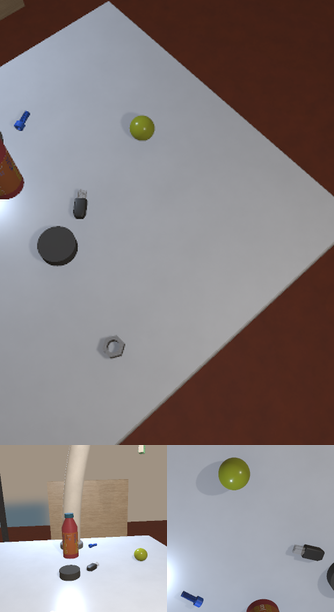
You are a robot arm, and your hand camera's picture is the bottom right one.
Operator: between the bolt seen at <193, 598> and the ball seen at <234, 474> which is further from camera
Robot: bolt
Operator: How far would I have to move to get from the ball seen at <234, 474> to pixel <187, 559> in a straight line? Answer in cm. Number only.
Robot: 15.0
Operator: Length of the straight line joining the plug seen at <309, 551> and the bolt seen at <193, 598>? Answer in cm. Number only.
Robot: 18.4
